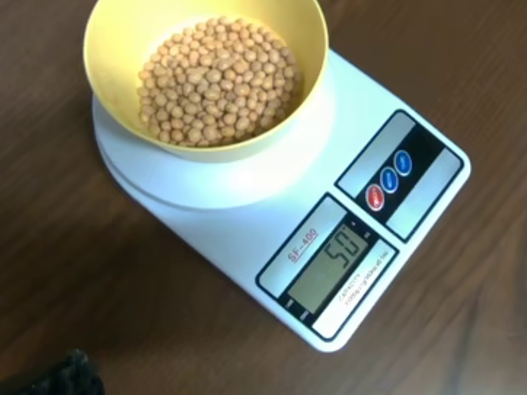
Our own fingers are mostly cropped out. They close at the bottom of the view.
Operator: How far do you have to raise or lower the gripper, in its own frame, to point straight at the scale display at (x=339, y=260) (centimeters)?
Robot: Down 7.0 centimeters.
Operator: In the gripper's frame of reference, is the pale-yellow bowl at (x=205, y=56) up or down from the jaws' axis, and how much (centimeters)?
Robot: Up 3.6 centimeters.
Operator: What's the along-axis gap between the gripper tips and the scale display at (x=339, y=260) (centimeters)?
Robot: 16.3 centimeters.
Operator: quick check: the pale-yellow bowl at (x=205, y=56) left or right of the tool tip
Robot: Left.
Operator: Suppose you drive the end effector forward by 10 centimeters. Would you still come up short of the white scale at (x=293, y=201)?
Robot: Yes.
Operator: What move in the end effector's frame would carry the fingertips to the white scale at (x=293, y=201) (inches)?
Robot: Left 0.7 inches / down 1.6 inches / forward 7.1 inches.
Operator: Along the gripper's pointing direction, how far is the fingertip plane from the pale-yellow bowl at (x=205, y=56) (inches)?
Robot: 8.3 inches.
